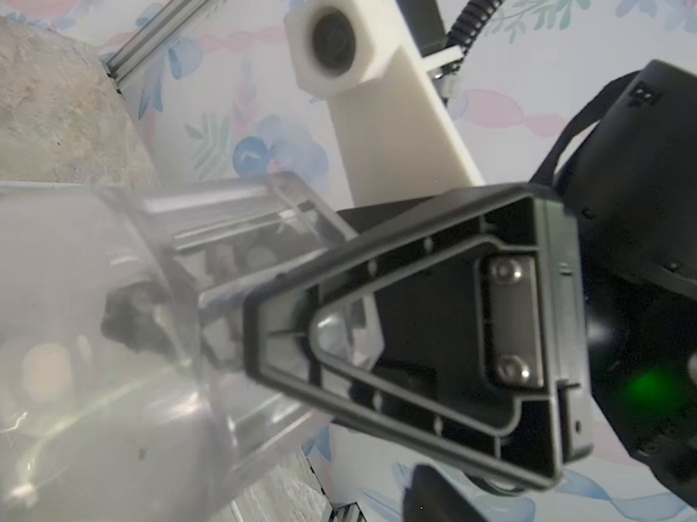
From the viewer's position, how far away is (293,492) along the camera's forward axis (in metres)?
0.668

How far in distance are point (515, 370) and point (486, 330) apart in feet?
0.033

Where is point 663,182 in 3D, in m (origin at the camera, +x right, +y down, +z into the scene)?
(0.097, -0.026, 0.200)

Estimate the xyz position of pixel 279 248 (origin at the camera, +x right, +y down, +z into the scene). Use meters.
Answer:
(-0.016, -0.003, 0.116)

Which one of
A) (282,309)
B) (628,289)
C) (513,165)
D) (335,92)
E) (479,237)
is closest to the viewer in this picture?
(282,309)

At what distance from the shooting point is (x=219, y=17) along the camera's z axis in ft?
2.429

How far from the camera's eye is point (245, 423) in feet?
0.328

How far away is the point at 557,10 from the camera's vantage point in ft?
2.207

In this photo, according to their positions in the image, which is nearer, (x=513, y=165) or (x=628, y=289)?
(x=628, y=289)

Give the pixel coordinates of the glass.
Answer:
[101,364]

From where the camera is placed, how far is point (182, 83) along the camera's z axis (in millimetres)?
766

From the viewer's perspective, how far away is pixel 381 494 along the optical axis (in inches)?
31.79

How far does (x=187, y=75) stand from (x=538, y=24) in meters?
0.482

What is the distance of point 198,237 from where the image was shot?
0.332 ft

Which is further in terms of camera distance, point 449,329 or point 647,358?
point 647,358

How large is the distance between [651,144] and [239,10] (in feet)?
2.209

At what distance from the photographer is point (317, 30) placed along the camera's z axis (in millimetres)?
173

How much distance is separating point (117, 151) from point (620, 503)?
73.6 centimetres
